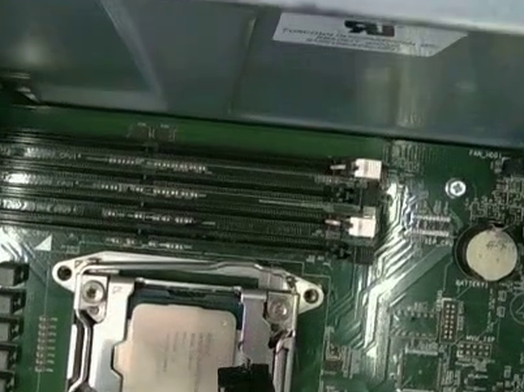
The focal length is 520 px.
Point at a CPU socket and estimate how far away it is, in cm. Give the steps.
Location: (160, 322)
Endpoints: (70, 344), (293, 360)
Apparent size = sqrt((293 - 70)^2 + (360 - 344)^2) = 224 px
Real size: about 8.3 cm
Distance = focal length * real size / apparent size = 520 * 8.3 / 224 = 19.3 cm
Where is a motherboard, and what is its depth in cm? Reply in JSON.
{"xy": [37, 279], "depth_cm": 19.6}
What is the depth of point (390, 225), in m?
0.199
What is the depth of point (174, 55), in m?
0.114
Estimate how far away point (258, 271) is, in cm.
19.5
